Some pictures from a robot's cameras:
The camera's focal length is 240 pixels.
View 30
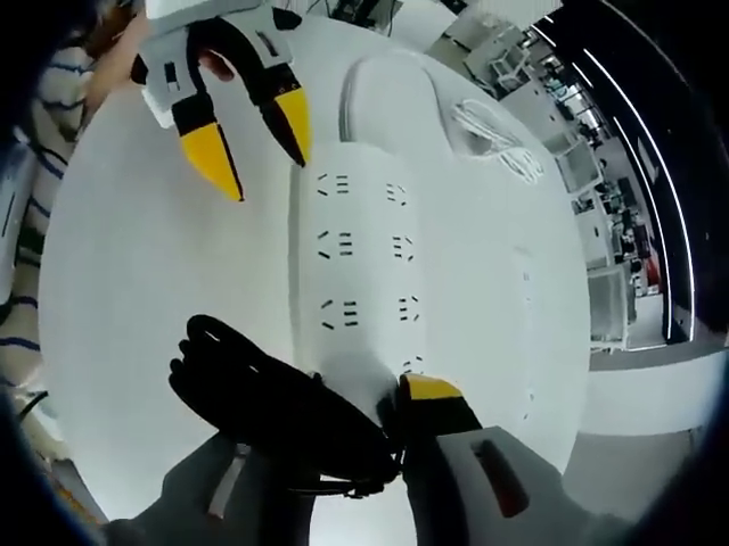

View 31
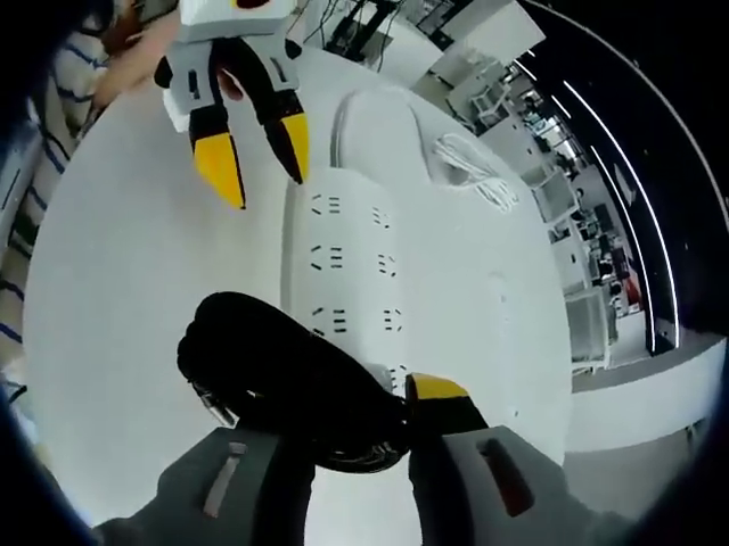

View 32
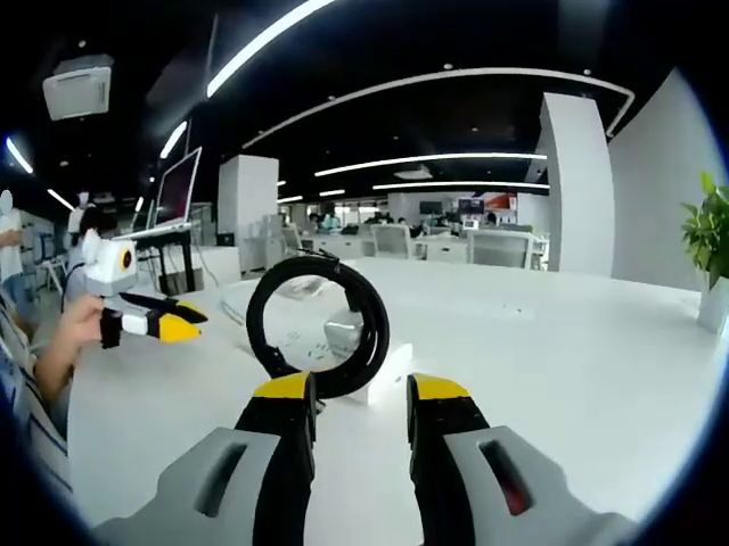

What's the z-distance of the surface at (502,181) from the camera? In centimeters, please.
426.0 cm
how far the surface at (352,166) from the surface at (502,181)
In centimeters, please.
323.8 cm
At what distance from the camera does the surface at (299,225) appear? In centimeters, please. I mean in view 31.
18.2 cm
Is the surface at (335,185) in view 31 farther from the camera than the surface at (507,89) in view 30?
no
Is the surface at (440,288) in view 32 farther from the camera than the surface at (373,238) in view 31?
yes
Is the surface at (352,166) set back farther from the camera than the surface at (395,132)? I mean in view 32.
yes
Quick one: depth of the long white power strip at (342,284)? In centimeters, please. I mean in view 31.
17.4 cm
